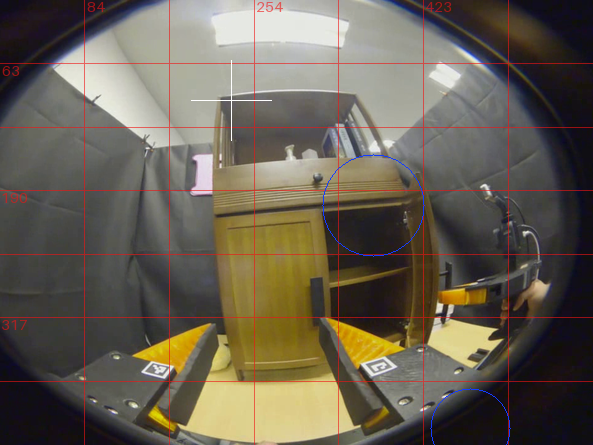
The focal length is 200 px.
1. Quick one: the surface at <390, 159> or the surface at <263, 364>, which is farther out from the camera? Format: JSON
{"result": "surface at <390, 159>"}
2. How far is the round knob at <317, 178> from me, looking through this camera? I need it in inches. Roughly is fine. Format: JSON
{"result_in": 18}
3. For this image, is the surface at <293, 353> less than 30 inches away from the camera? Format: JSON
{"result": true}
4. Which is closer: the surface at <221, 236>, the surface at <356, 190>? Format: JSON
{"result": "surface at <221, 236>"}
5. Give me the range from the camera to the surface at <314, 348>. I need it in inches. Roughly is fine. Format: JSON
{"result_in": 16}
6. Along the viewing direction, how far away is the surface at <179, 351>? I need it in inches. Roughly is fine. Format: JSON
{"result_in": 3}
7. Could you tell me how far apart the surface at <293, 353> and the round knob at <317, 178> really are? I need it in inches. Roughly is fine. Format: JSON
{"result_in": 19}
